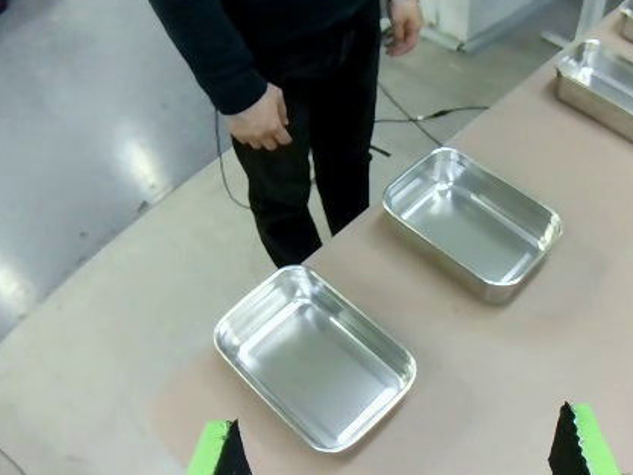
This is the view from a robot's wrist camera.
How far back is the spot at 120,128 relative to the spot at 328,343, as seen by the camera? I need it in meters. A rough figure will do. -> 1.7 m
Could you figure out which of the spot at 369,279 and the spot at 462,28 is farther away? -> the spot at 462,28
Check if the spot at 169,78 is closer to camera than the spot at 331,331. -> no
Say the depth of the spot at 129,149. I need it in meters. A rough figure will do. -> 2.1 m
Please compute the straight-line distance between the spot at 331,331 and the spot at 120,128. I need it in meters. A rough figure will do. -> 1.9 m
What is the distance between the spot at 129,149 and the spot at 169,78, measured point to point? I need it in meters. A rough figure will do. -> 0.5 m
